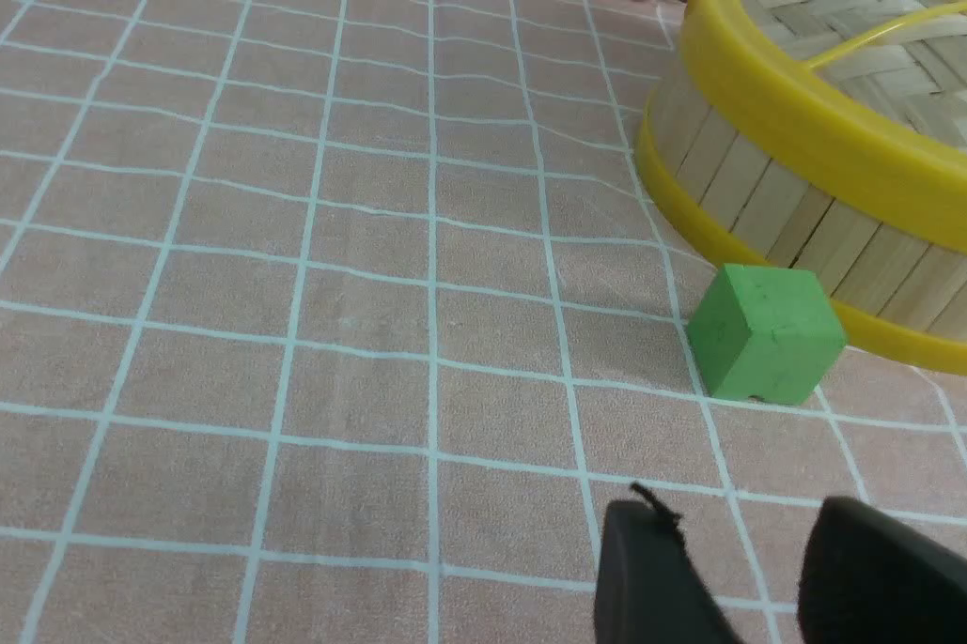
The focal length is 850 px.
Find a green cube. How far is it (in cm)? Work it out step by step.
Location: (763, 333)
Opposite edges: (686, 328), (847, 342)
Apparent span = sqrt((847 - 686)^2 + (342 - 328)^2) = 162 px
True span ≈ 5.4 cm
Distance = focal length * true span / apparent span = 850 * 5.4 / 162 = 28.3 cm
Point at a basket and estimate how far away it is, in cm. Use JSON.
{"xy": [769, 203], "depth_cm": 32.1}
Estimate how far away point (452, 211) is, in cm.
35.7
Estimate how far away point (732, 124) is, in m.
0.32
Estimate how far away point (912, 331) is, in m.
0.32
